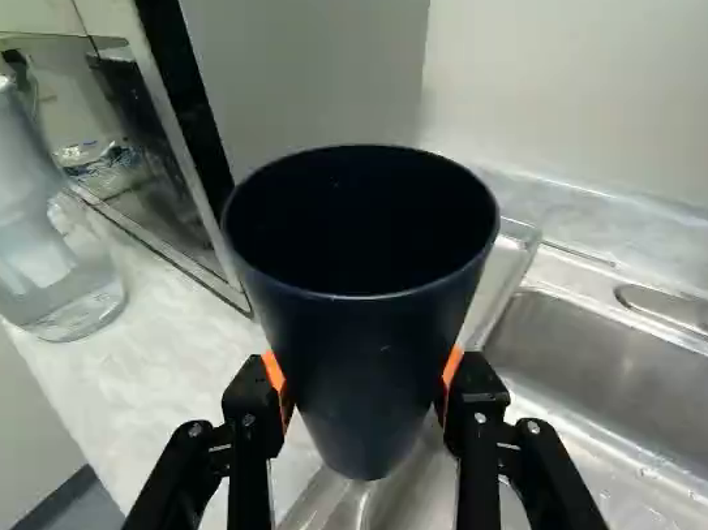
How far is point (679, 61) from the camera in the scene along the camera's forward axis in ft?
1.129

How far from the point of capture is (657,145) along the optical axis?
0.390 m

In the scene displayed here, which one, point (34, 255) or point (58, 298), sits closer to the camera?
point (34, 255)

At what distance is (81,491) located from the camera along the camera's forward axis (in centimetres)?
95.5

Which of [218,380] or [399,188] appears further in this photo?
[218,380]

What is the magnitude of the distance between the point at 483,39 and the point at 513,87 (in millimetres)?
78

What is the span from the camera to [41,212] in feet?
0.981

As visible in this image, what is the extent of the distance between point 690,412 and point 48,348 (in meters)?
0.802

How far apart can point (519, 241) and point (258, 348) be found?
1.373 ft

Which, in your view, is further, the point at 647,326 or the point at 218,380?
the point at 647,326

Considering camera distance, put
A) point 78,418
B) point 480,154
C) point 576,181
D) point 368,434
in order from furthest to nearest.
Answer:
point 480,154 > point 576,181 > point 78,418 > point 368,434

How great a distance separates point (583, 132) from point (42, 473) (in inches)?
59.40

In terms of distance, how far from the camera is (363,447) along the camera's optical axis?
0.400ft

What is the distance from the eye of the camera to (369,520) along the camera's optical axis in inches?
9.40

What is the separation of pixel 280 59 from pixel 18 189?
10.14 inches

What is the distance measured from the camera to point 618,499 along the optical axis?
0.369 meters

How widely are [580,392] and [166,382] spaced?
0.555 metres

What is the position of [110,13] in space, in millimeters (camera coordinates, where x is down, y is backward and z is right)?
(-157, -200, -152)

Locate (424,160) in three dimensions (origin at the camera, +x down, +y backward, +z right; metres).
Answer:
(-0.041, -0.123, 0.028)

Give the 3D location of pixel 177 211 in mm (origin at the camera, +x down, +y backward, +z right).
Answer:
(-54, -324, -179)

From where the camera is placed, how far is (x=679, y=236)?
40.4 centimetres

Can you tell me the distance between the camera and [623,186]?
43.2 centimetres

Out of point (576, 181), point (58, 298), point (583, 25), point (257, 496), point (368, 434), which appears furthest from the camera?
point (576, 181)
